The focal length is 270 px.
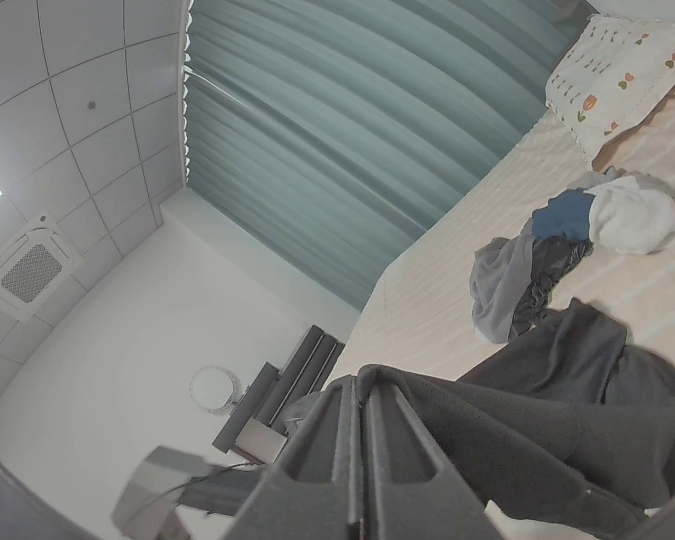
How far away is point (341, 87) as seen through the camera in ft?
4.98

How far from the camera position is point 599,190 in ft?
1.06

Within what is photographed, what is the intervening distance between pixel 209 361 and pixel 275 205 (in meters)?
1.89

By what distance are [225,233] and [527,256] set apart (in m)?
3.29

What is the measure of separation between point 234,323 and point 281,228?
1.27m

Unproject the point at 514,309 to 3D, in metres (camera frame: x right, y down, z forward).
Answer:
(0.355, 0.089, 0.493)

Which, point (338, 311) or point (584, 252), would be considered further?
point (338, 311)

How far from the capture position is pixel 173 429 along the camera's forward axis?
2.52m

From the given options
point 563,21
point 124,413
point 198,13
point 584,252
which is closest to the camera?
point 584,252

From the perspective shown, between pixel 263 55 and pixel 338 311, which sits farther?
pixel 338 311

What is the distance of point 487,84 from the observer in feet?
3.69

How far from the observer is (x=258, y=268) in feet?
10.54

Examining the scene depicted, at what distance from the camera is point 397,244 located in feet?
7.61

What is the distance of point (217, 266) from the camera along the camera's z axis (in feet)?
10.75

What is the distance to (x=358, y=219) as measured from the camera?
2.32 m

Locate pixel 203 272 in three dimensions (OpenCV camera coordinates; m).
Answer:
(-1.682, 0.058, 3.265)

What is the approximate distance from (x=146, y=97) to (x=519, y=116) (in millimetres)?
2846

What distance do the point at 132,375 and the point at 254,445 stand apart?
1.54 metres

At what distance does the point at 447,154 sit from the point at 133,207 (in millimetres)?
3175

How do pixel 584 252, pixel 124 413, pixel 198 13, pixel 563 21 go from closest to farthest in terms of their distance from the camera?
pixel 584 252
pixel 563 21
pixel 198 13
pixel 124 413

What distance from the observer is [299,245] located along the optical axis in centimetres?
300.1

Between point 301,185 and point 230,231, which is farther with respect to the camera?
point 230,231

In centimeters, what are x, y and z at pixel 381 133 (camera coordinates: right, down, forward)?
(28.7, -88.8, 163.5)
